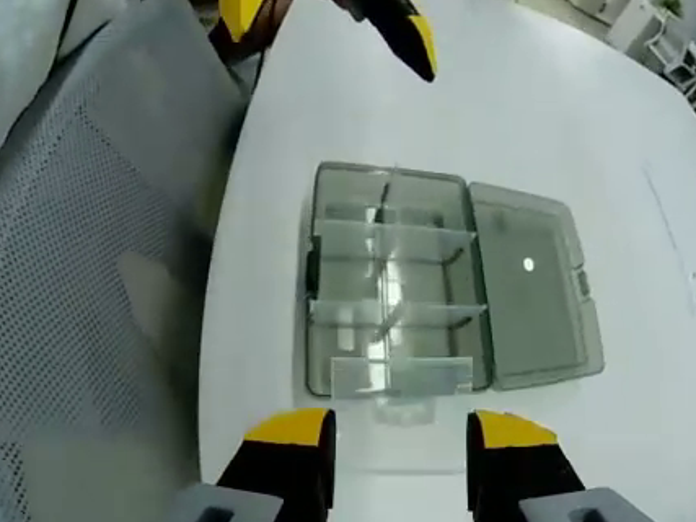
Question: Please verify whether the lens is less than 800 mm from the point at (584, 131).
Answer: Yes

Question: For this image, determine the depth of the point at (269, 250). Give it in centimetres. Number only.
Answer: 26.7

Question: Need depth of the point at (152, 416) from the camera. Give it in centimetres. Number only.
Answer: 19.4

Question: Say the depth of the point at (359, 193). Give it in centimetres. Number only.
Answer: 27.6

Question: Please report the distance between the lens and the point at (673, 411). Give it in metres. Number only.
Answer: 0.229

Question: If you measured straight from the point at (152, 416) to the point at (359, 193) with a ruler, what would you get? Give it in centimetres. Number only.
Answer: 23.3

